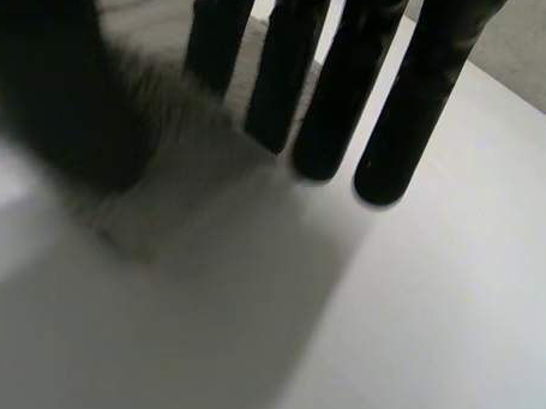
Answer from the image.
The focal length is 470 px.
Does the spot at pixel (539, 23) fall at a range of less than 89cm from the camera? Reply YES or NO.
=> YES
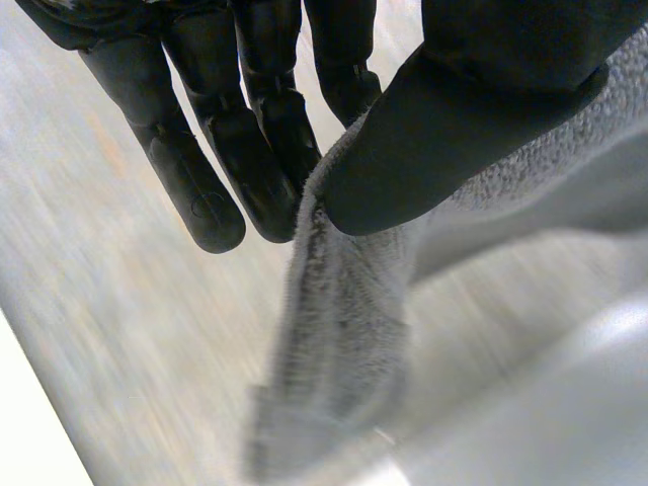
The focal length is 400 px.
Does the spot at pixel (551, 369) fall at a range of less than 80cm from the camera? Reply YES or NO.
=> YES
